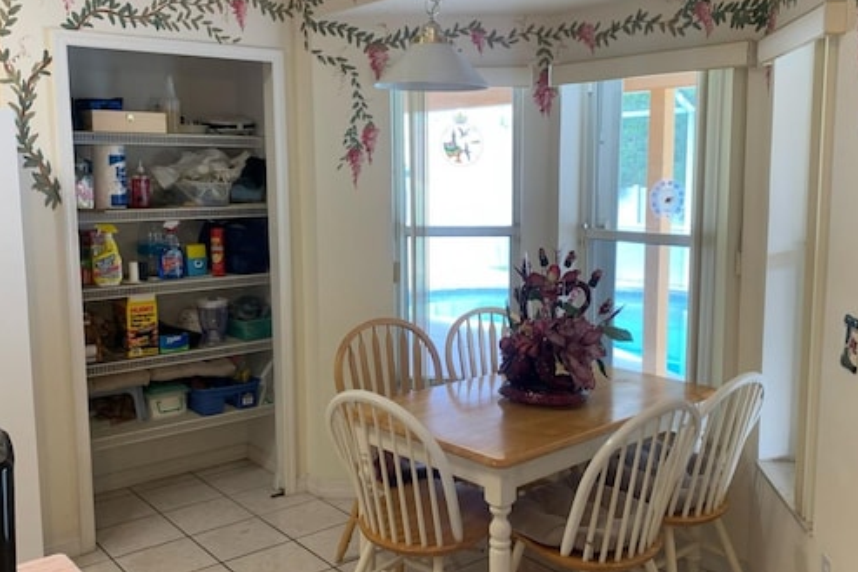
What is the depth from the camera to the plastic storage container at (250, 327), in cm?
397.5
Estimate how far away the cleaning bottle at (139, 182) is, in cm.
361.3
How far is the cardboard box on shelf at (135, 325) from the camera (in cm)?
360.5
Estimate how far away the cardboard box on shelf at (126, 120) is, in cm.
343.9
